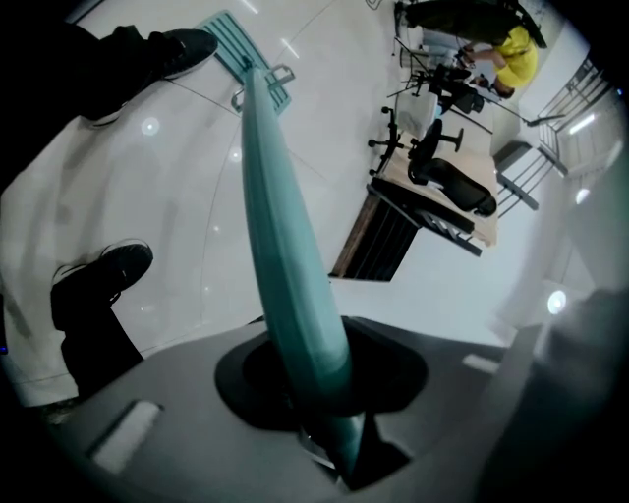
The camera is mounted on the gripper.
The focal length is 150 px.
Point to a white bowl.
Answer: I can't spot any white bowl.
Where in the image do you see a handle, and how far from the camera (in metres)?
Answer: x=286, y=256, 0.07m
